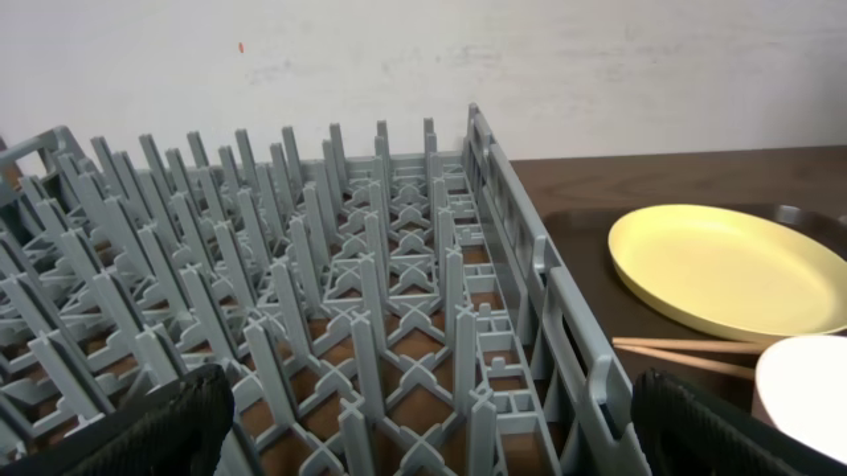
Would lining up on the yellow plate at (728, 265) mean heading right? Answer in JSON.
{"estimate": true}
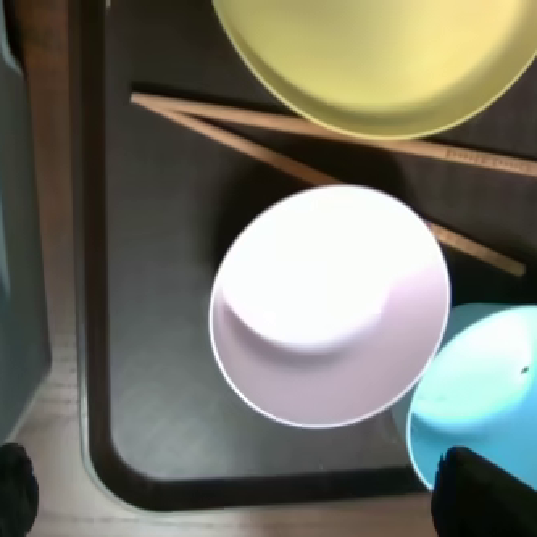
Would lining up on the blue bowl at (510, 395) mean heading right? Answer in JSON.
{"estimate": true}
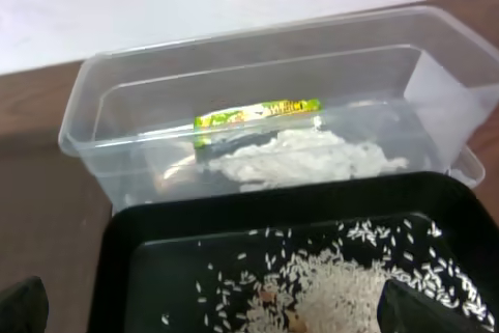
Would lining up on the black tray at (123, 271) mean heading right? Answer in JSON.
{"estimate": false}
